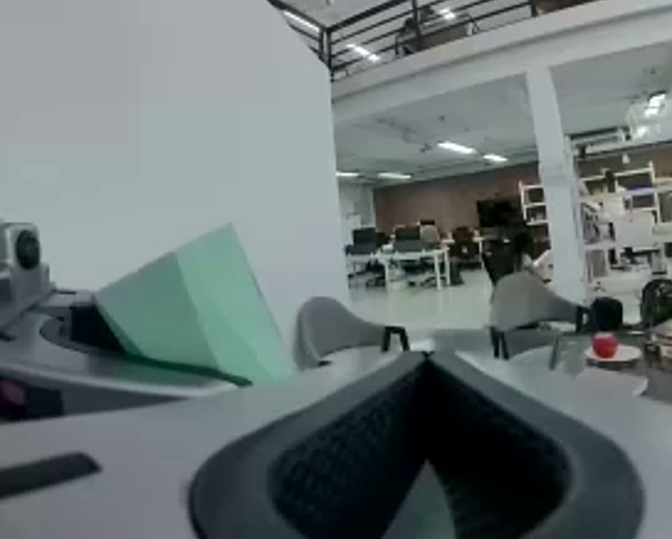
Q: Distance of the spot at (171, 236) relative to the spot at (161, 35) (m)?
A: 0.69
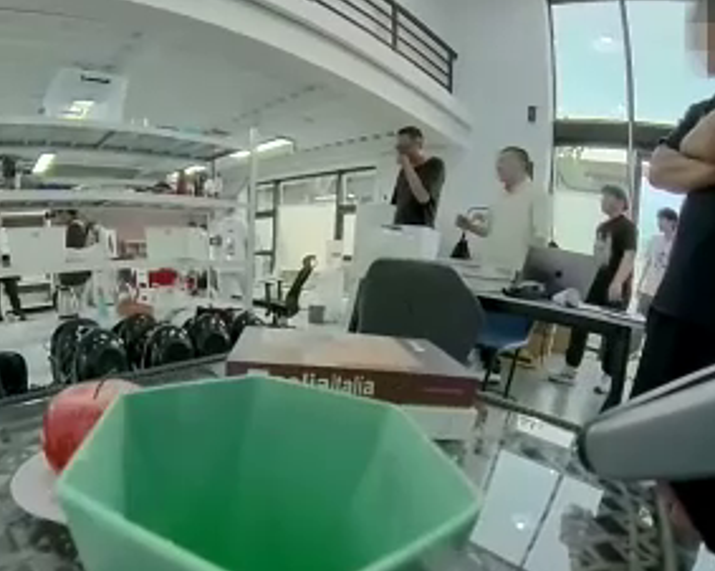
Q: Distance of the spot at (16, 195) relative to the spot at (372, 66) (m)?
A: 3.05
